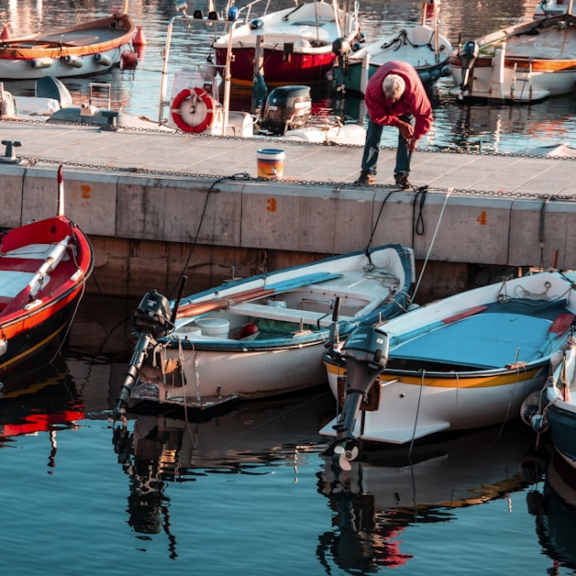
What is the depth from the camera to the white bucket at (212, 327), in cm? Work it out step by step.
Edges: (196, 325), (229, 328)
Actual span across the line of sight ≈ 33.7 cm
Span in the image = √((229 - 196)² + (328 - 325)²) = 33 px
Focal length ≈ 1390 px
Distance = focal length · actual span / span in the image = 1390 · 33.7 / 33 = 1419.5 cm
